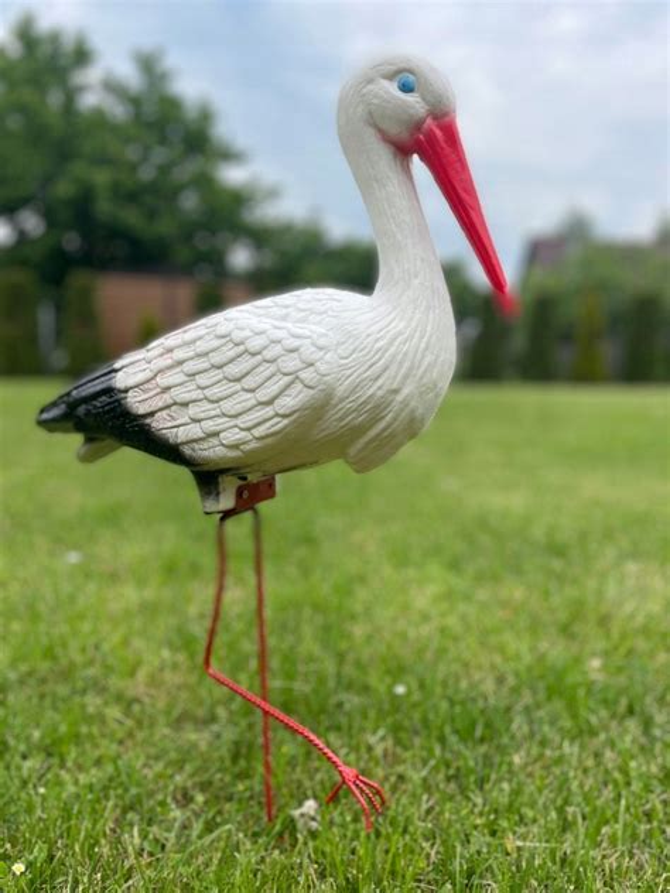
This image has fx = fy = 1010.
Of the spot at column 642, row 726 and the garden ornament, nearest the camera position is the garden ornament.
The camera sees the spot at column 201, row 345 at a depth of 113.1 cm.
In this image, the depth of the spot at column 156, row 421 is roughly 113.6 cm.
